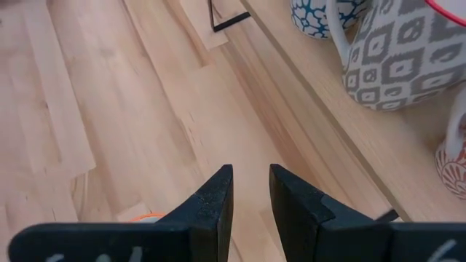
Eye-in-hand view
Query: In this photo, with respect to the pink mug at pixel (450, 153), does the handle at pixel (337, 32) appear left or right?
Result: Left
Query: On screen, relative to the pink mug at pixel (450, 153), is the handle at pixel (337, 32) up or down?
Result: Up
